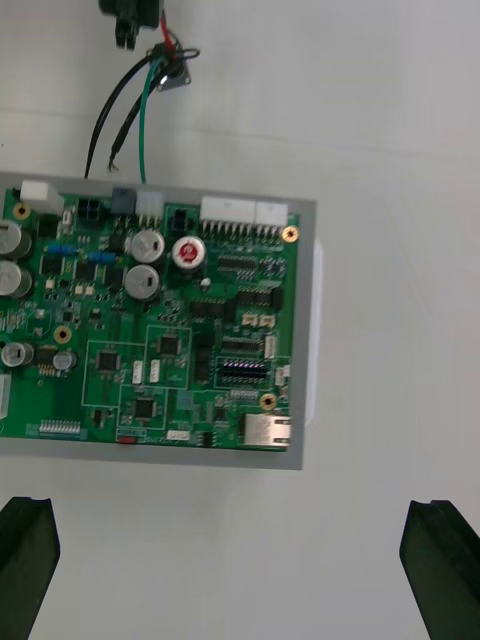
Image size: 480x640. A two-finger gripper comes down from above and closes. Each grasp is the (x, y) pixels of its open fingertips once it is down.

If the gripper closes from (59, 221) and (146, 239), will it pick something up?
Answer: No

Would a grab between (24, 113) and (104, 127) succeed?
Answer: No

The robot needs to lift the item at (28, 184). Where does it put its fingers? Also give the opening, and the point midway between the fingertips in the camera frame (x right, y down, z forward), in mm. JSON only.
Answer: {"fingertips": [[45, 224], [46, 179]], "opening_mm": 26, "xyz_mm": [-105, -67, 219]}

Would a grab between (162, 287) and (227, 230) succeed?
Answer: No

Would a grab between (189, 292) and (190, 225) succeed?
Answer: Yes

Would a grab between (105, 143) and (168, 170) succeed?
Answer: No

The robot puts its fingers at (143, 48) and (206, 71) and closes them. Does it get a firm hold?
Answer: Yes

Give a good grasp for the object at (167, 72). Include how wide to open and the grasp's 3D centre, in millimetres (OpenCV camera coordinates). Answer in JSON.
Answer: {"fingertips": [[133, 96], [167, 112]], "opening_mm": 32, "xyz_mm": [-71, -183, 329]}

